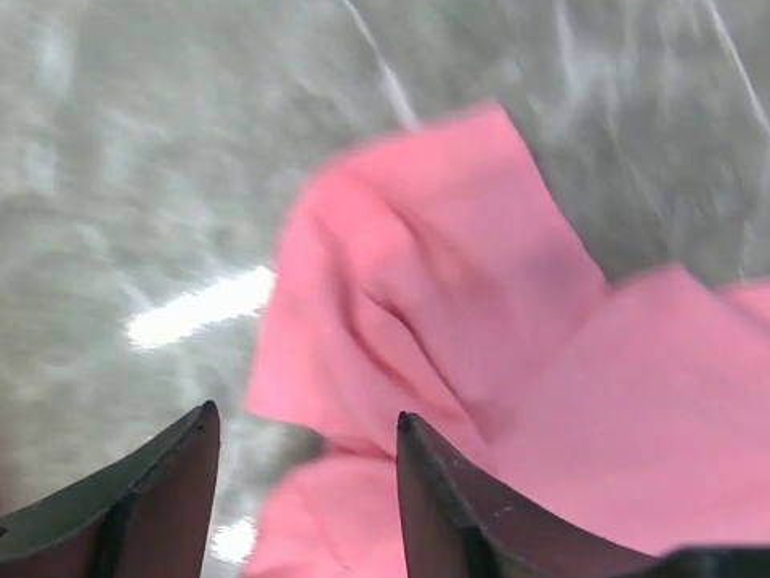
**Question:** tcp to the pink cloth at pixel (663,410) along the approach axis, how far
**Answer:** Depth-wise, along the approach, the pink cloth lies in front of the fingers by 2.1 inches.

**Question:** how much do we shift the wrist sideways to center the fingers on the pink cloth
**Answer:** The lateral shift required before the jaws line up with the pink cloth is 5.2 inches right.

